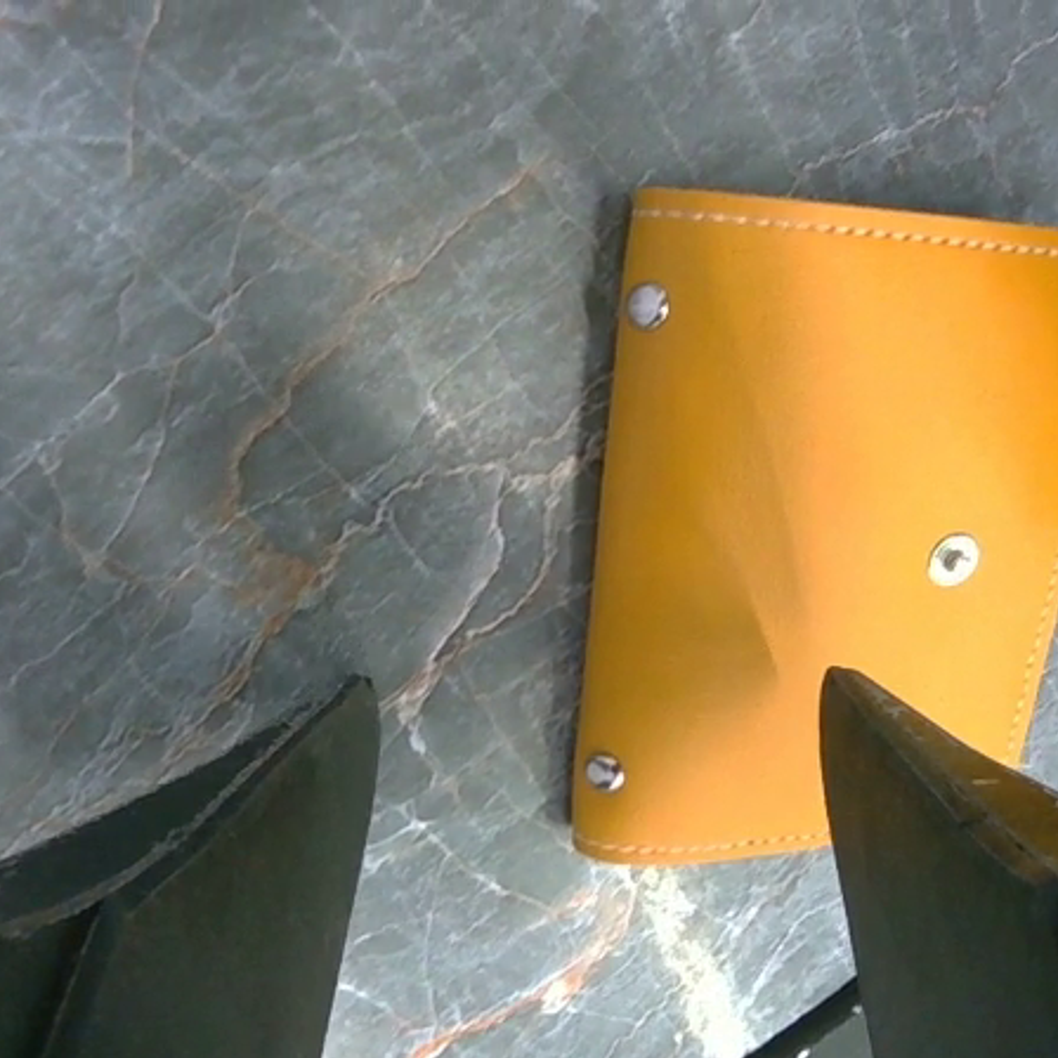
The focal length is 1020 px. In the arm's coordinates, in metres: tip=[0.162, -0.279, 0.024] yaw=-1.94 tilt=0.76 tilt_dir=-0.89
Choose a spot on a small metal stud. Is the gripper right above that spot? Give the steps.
Small metal stud: pixel (955, 556)
Spot straight below the gripper: (548, 662)
Gap right in the picture: about 0.061 m
Gap up in the picture: about 0.016 m
Picture right, in the arm's axes = (cos(yaw), sin(yaw)) = (cos(-1.94), sin(-1.94)) = (-0.361, -0.933)
Picture up, in the arm's axes = (-sin(yaw), cos(yaw)) = (0.933, -0.361)
Move = gap right * picture right + gap up * picture up = 0.061 * (-0.361, -0.933) + 0.016 * (0.933, -0.361) = (-0.007, -0.063) m
New position = tip + move = (0.162, -0.279) + (-0.007, -0.063) = (0.155, -0.342) m
Length of the move = sqrt((-0.007)^2 + (-0.063)^2) = 0.063 m
Lined up (within 0.02 m)? 0.063 >= 0.02, so no
